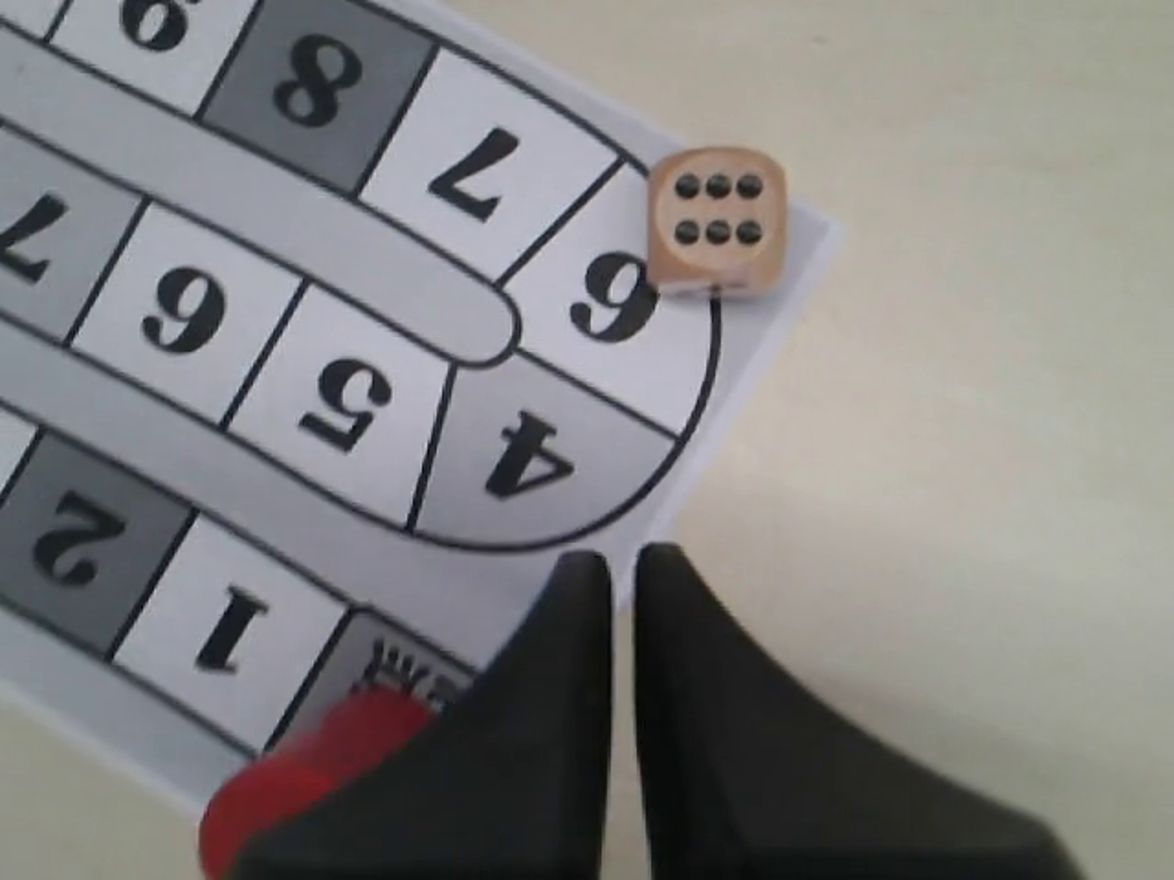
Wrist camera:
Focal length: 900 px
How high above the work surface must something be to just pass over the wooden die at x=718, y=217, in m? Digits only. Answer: 0.032
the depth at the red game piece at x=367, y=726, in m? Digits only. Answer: 0.204
